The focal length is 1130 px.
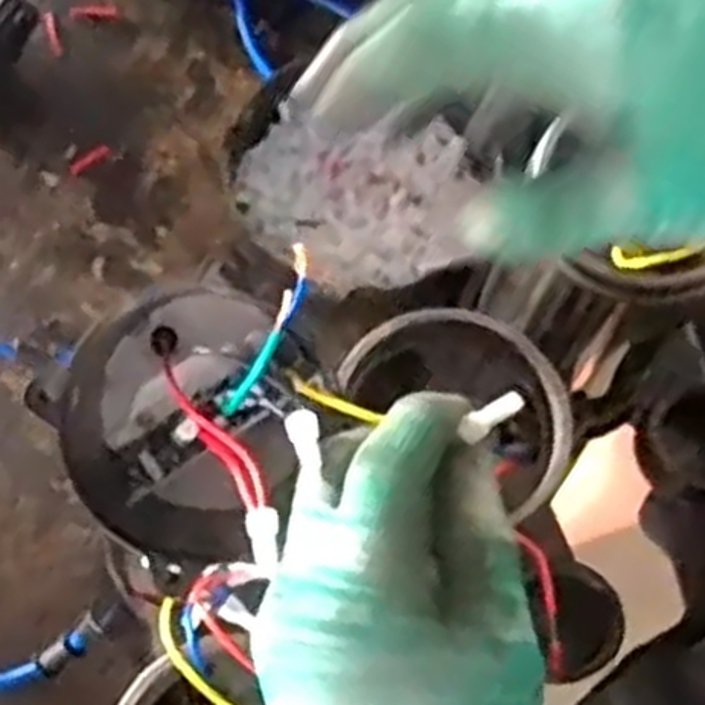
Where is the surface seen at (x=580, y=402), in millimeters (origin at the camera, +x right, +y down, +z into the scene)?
(117, 26, 595)

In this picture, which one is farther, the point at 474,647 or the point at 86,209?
the point at 86,209

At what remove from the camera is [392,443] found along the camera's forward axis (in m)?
0.327

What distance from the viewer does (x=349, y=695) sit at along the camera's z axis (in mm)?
308

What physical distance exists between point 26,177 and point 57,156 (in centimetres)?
2.9

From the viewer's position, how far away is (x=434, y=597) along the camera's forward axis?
31.7 centimetres

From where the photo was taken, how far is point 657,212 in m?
0.317

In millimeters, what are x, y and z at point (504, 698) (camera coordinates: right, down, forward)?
(43, 97, 320)

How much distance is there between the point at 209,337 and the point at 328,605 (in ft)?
0.484

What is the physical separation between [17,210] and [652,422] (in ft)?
1.186

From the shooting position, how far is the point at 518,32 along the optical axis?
1.002 feet

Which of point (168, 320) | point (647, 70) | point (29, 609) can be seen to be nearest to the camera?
point (647, 70)

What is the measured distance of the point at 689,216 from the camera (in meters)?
0.316

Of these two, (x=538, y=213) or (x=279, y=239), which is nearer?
(x=538, y=213)

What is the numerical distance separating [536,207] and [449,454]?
0.076 metres

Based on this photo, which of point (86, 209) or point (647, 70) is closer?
point (647, 70)

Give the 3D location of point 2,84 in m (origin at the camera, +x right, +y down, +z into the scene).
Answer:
(-0.204, -0.157, 0.649)

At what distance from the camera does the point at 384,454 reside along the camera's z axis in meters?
0.324

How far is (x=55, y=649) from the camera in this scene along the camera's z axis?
0.543 m

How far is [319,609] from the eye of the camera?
31.2cm

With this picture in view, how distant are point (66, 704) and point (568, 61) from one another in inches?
15.53

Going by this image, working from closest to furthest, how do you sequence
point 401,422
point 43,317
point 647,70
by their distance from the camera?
point 647,70 → point 401,422 → point 43,317

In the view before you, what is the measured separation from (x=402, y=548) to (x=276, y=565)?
4.1cm
